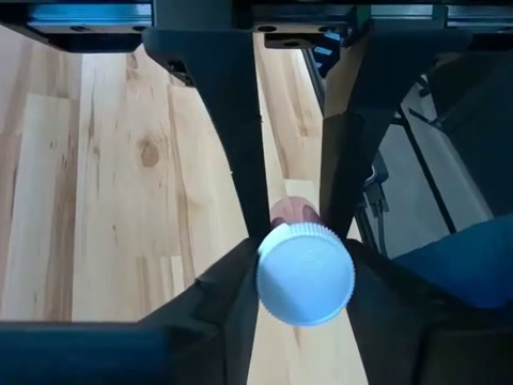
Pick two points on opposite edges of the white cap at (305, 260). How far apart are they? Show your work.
Physical size: about 2.7 cm
Edge pixels: (305, 222), (305, 325)
Size in pixels = 325 - 222 = 103 px
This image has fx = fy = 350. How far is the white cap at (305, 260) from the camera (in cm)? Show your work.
Depth = focal length * physical size / size in pixels = 350 * 2.7 / 103 = 9.2 cm
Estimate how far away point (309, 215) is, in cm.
11.2
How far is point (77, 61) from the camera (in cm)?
36.5
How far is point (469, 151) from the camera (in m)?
2.113
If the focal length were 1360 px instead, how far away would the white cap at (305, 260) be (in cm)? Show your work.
Depth = focal length * physical size / size in pixels = 1360 * 2.7 / 103 = 35.7 cm
